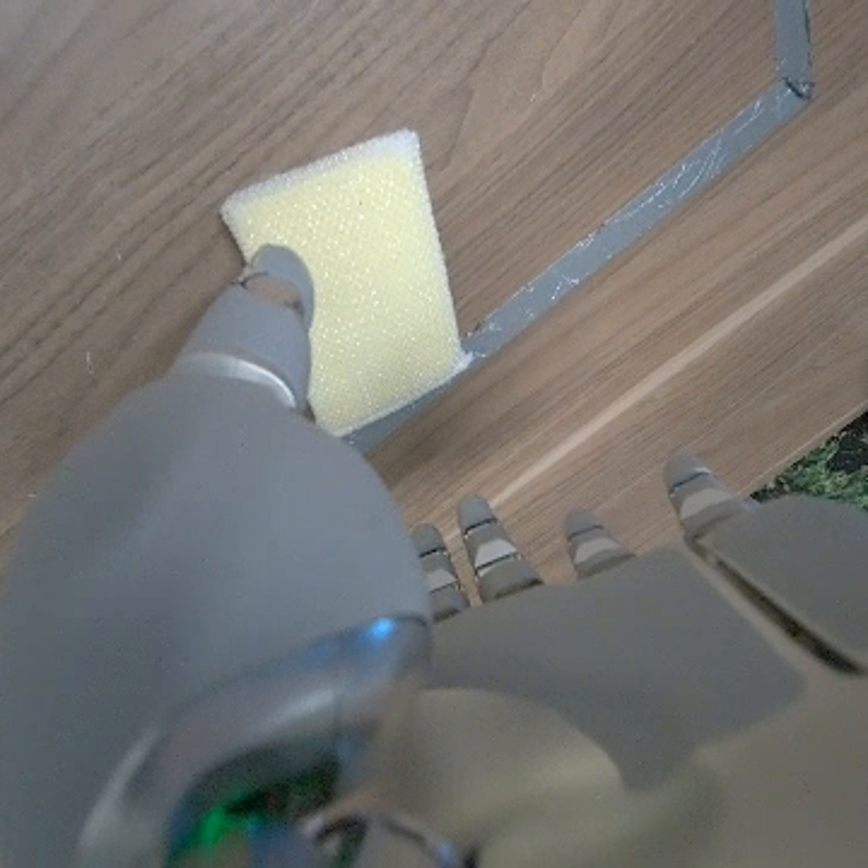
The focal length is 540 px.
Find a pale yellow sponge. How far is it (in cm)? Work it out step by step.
Location: (341, 208)
Endpoints: (313, 162), (420, 394)
Size in pixels = √((420 − 313)² + (394 − 162)²) = 255 px
True size ≈ 9.9 cm
Distance from the camera = focal length × true size ÷ size in pixels = 540 × 9.9 ÷ 255 = 21.0 cm
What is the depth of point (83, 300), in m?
0.201
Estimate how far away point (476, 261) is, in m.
0.248
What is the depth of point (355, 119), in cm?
20.0
